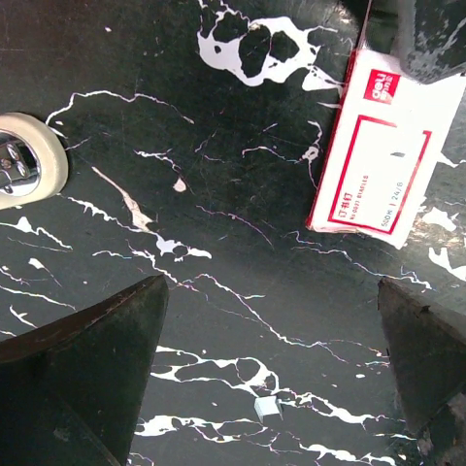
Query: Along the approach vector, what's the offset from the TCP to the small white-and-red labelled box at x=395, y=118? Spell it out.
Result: Thirty-five millimetres.
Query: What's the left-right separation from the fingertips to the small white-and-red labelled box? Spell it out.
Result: Right forty-four millimetres.
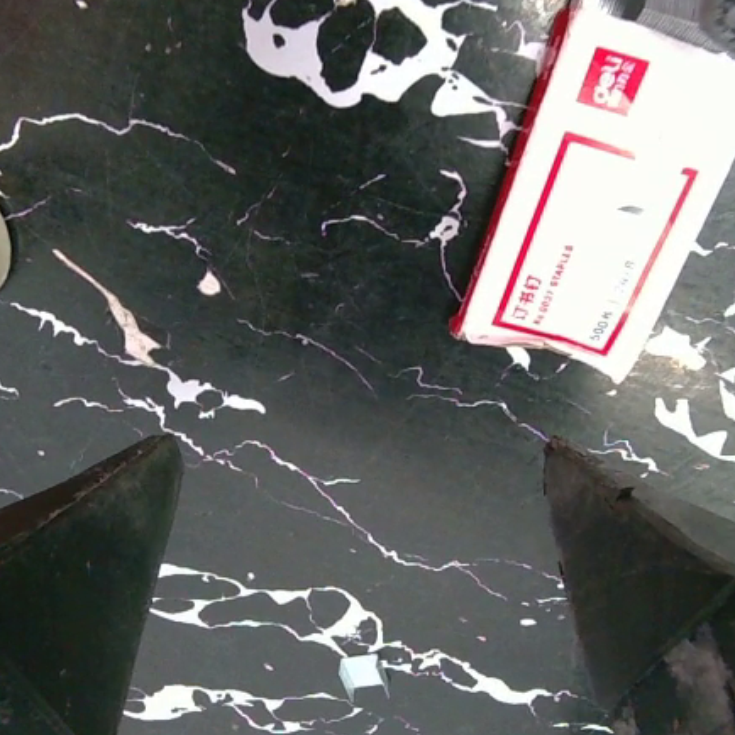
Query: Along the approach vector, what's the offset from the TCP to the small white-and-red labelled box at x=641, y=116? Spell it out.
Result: Thirty-three millimetres.
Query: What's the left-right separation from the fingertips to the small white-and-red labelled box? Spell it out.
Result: Right fifty-three millimetres.
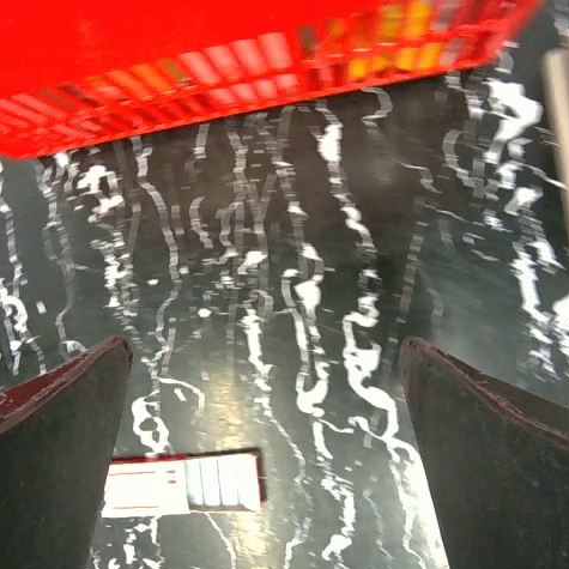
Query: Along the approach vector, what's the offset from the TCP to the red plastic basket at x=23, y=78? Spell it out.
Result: One hundred seventy-three millimetres.
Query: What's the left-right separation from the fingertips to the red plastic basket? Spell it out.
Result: Left one hundred thirty-four millimetres.
